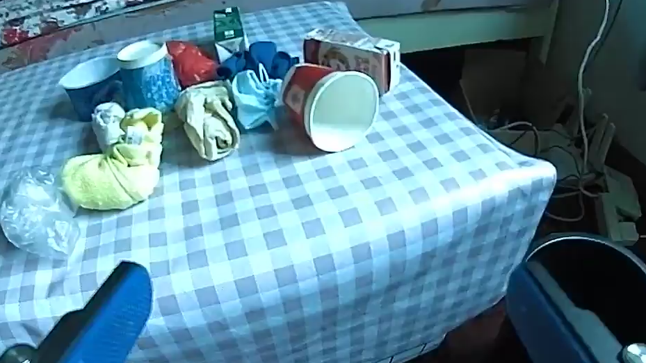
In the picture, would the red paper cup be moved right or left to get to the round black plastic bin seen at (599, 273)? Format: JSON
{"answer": "right"}

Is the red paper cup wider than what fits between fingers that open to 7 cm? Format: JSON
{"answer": true}

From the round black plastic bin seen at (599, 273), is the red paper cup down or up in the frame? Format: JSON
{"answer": "up"}

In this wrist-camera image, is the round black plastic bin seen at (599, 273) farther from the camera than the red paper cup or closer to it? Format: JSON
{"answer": "farther"}

